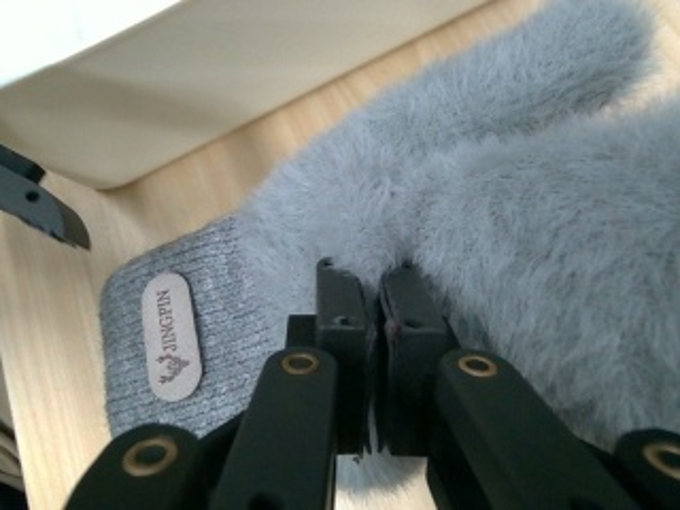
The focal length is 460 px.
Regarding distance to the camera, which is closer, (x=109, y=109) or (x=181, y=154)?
(x=109, y=109)

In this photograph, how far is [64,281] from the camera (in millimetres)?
234

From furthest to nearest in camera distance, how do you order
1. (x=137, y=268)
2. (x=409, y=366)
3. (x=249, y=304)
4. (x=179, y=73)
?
(x=137, y=268)
(x=249, y=304)
(x=179, y=73)
(x=409, y=366)

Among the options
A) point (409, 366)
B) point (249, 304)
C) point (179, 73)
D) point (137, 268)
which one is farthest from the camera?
point (137, 268)

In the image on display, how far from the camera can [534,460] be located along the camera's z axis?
51mm

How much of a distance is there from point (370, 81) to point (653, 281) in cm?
18.0

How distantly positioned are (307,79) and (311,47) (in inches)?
0.92

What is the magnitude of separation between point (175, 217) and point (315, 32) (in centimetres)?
11.3

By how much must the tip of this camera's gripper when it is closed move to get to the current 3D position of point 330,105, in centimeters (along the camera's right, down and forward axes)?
(-0.8, -8.1, 11.7)

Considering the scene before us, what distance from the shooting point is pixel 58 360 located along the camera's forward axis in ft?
0.733

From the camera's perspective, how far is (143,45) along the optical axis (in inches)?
5.72

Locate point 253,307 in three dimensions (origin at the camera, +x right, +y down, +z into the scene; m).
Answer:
(-0.036, 0.022, 0.190)

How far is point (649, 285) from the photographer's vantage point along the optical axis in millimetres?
79

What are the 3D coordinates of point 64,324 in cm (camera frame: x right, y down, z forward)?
(-14.1, 3.5, 22.8)

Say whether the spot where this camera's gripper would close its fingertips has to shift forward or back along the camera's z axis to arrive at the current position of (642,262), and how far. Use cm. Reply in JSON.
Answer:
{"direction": "back", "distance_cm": 3.3}

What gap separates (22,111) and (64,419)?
0.145 meters

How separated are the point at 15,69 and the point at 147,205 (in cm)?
9.9

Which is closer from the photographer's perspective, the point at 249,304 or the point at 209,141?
the point at 249,304

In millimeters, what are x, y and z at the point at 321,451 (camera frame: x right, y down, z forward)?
(-2, 22, 52)

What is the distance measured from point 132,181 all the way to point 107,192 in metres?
0.016

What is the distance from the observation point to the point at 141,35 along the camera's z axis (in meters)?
0.141

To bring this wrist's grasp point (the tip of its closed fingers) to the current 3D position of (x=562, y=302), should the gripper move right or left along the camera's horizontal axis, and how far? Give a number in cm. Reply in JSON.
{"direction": "right", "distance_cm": 3.5}

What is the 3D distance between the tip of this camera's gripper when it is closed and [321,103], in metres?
0.145

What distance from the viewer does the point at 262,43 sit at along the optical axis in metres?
0.169

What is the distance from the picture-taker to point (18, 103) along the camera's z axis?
152 mm

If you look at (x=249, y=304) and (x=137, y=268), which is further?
(x=137, y=268)

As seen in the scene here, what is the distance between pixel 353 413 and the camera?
7.8 centimetres
